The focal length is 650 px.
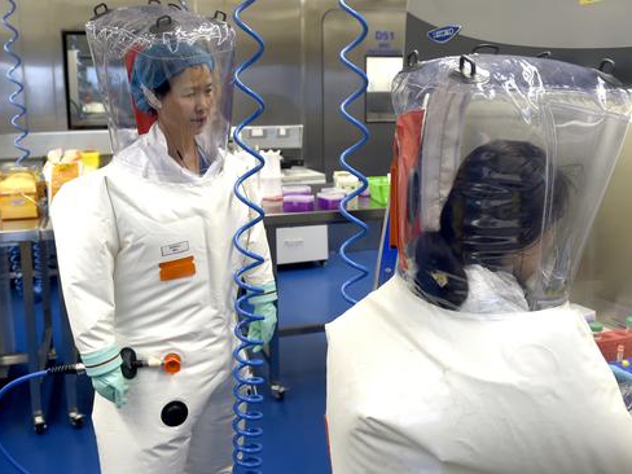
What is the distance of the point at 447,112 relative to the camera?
1074mm

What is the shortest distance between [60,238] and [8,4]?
405 centimetres

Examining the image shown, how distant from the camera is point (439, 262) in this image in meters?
1.01

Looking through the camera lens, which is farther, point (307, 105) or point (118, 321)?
point (307, 105)

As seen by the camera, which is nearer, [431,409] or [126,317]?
[431,409]

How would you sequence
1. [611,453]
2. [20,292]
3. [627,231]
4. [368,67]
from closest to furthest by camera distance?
[611,453] < [627,231] < [20,292] < [368,67]

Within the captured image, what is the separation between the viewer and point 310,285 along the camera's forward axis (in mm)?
4991

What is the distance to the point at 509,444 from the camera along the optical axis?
93 cm

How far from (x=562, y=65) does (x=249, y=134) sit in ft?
14.9

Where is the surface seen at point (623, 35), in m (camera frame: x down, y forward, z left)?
(-0.50, 1.58, -0.76)

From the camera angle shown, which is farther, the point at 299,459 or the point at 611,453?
the point at 299,459

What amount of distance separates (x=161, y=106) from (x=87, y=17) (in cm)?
379

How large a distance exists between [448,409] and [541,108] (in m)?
0.50

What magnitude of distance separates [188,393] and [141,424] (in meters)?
0.15

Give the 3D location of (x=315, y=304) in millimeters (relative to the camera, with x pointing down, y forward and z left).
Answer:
(477, 4548, 4)

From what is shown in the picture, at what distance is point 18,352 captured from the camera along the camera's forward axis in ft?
11.0

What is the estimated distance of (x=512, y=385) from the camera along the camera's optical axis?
36.2 inches

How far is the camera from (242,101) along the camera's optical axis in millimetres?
5595

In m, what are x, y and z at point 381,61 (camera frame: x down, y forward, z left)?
(-1.54, 5.66, -0.57)

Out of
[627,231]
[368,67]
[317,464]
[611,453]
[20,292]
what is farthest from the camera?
[368,67]

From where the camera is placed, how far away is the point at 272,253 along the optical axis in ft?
10.6

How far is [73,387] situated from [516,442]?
2.49m

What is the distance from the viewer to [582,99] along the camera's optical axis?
108cm
